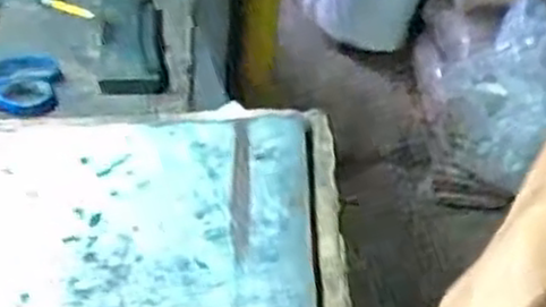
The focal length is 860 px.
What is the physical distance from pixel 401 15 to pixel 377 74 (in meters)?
0.172

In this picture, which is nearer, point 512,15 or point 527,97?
point 527,97

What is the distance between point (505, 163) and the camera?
1.690 m

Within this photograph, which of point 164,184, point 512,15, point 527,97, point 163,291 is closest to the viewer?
point 163,291

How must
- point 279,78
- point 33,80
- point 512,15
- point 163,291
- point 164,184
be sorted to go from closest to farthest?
point 163,291
point 164,184
point 33,80
point 512,15
point 279,78

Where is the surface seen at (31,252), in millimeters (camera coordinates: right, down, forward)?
(-159, 65, 564)

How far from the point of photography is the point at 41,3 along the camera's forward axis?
85.2 centimetres

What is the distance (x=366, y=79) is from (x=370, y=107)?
113 mm

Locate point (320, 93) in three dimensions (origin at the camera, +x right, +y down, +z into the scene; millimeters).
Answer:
(130, -164, 2393)

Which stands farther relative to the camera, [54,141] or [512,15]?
[512,15]

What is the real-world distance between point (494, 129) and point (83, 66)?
3.757 ft

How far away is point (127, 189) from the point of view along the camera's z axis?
0.603 m

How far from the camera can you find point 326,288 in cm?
54.4

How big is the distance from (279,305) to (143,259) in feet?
0.323

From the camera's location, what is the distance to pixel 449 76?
6.595 feet

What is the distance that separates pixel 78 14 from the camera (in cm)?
83.6

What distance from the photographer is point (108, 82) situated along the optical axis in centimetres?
74.0

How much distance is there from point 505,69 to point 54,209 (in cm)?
138.7

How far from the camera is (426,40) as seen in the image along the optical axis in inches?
90.01

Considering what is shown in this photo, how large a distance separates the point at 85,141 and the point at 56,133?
0.105ft

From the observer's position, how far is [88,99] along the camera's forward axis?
0.724m

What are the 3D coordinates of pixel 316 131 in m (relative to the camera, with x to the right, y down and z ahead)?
(0.033, -0.016, 0.651)

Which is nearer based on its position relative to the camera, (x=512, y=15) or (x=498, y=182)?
(x=498, y=182)
